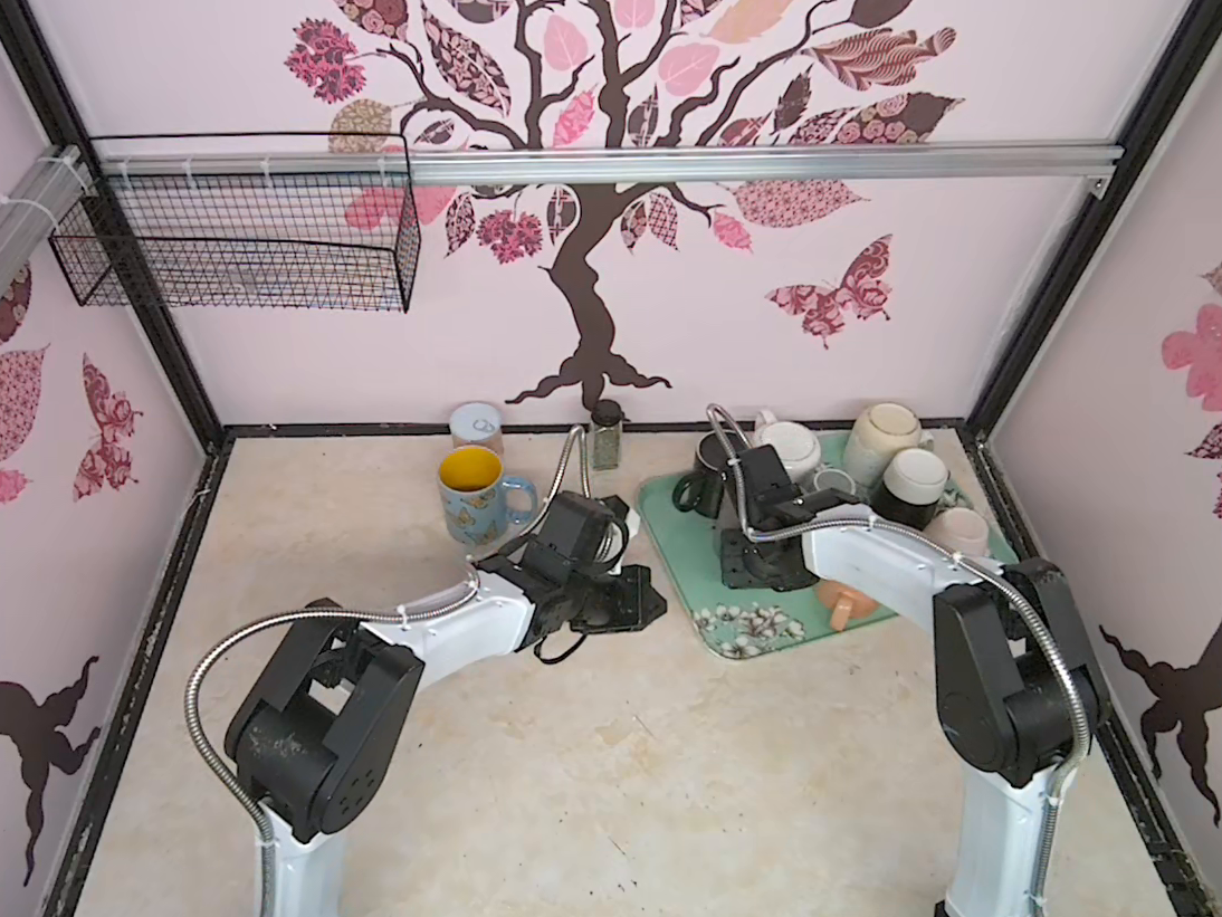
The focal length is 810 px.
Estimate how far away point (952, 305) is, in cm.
115.0
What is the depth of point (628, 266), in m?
1.084
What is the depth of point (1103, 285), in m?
1.030
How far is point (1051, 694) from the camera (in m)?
0.540
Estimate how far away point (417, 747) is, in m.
0.914
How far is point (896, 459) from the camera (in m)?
1.063
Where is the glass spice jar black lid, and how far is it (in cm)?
(607, 416), 112.9 cm
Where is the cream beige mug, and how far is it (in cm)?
(881, 429), 110.6 cm
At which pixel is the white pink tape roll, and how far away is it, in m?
(474, 423), 1.159 m
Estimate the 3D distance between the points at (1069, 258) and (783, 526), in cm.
63.2
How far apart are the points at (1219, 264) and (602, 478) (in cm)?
73.2
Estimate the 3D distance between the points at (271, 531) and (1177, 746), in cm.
113.1
